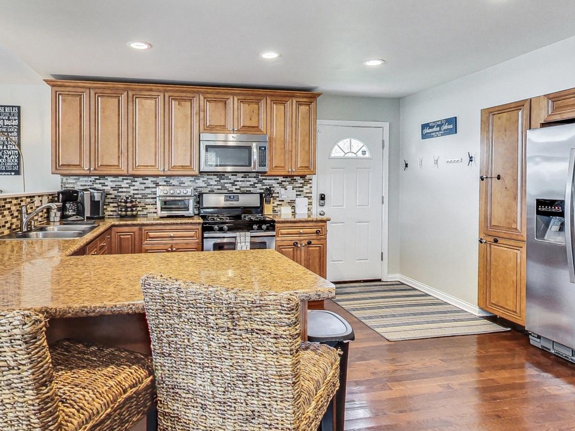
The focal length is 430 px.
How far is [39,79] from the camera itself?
174 inches

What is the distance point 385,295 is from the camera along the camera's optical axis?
4.97m

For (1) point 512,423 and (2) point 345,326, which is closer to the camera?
(2) point 345,326

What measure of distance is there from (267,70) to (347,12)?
1.39 metres

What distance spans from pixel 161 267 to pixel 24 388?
3.16ft

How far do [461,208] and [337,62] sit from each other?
6.32ft

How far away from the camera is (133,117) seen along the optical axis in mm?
4156

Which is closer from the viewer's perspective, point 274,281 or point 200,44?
point 274,281

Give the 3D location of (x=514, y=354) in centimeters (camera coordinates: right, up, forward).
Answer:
(163, -102, 337)

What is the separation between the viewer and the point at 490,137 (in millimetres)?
4077

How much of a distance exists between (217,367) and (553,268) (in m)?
3.04

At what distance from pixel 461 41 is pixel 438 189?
1.85m

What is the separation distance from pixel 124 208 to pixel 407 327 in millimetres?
3042

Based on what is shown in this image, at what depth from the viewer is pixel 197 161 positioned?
173 inches

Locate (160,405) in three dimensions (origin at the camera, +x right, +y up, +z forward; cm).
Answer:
(-34, -50, 112)

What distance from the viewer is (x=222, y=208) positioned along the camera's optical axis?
4.71m

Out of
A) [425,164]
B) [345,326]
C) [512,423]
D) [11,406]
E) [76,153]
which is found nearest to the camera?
[11,406]

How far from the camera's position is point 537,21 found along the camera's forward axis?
3.01 meters

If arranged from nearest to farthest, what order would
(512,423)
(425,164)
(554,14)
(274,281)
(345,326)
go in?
(274,281) < (345,326) < (512,423) < (554,14) < (425,164)

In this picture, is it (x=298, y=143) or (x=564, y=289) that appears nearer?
(x=564, y=289)

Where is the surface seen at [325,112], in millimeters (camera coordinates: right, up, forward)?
(423, 1243, 5273)

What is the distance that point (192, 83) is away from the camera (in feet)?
14.5

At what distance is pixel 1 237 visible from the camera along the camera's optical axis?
279 centimetres
